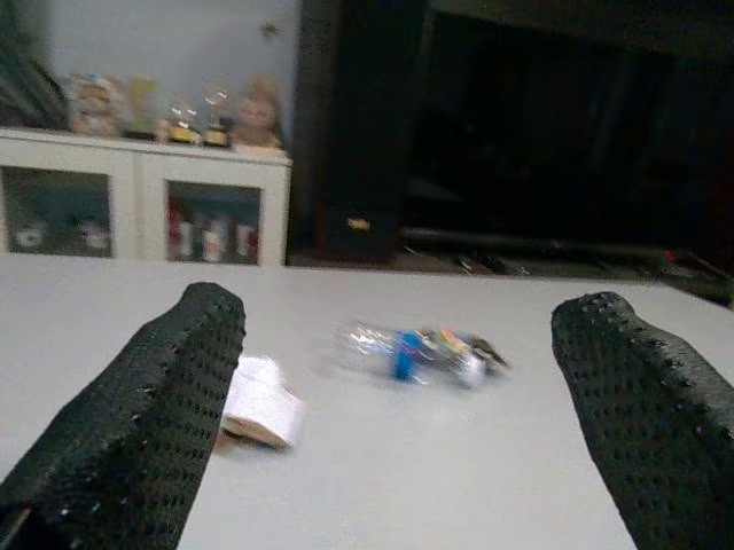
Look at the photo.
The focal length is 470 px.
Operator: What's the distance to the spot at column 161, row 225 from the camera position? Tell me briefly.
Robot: Depth: 113.8 cm.
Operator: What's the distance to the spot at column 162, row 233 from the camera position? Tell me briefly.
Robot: Depth: 114.4 cm.
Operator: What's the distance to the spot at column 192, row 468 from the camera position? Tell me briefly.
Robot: Depth: 7.7 cm.
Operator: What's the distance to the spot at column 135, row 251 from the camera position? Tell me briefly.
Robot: Depth: 114.3 cm.
